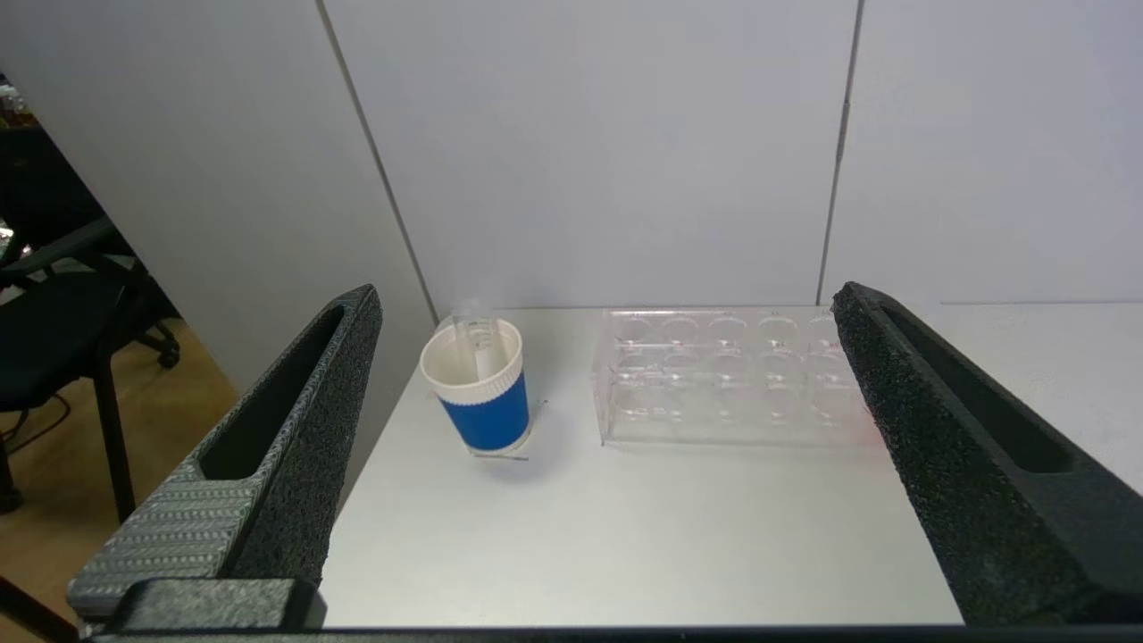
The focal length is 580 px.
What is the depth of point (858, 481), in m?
0.42
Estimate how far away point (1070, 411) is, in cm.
44.2
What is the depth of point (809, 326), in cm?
52.0
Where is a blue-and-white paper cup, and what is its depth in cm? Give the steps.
Position in the image: (486, 405)
Opposite edges: (435, 392), (524, 384)
Apparent size = √((524 − 435)² + (392 − 384)²) = 89 px
Physical size ≈ 6.9 cm
Depth = focal length × physical size ÷ apparent size = 580 × 6.9 ÷ 89 = 45.0 cm
